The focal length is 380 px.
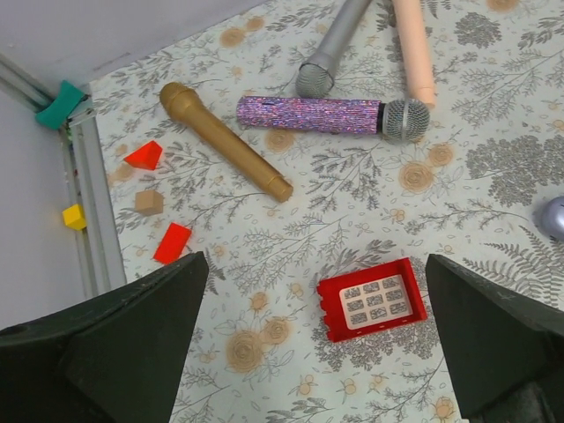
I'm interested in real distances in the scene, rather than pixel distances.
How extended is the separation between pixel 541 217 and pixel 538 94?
0.538 feet

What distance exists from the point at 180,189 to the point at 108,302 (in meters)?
0.43

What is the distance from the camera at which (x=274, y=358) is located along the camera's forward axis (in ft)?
1.35

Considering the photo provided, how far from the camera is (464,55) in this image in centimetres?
47.5

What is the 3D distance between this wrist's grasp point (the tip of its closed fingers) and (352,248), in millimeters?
289

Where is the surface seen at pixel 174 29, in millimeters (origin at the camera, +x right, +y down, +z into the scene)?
(-165, -283, 607)

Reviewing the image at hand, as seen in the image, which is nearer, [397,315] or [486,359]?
[486,359]

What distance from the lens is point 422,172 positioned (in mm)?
437

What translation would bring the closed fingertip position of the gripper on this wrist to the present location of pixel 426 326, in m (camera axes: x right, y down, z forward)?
(0.137, 0.099, 0.231)

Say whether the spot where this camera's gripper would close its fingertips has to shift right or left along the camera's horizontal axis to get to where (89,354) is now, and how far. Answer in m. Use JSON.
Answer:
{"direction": "left", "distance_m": 0.051}

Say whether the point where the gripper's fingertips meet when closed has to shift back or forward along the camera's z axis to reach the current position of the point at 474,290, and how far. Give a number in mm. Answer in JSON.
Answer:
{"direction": "back", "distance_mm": 50}

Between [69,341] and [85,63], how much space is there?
0.66m

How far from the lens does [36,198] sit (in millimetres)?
550

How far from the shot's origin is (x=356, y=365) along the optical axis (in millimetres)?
385

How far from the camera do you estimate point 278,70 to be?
0.54 m

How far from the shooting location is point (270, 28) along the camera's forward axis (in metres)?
0.57

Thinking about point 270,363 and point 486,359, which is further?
point 270,363

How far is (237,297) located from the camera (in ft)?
1.46

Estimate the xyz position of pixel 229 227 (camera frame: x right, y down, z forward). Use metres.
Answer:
(-0.063, 0.020, 0.477)

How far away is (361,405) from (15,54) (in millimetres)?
649

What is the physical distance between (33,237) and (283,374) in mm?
365

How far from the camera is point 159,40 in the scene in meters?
0.61

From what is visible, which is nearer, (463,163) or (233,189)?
(463,163)

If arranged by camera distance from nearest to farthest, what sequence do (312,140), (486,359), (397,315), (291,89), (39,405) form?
(39,405) < (486,359) < (397,315) < (312,140) < (291,89)

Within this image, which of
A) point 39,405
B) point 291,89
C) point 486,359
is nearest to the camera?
point 39,405

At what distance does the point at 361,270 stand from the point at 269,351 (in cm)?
13.5

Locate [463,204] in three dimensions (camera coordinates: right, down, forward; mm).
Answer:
(205, -8, 411)
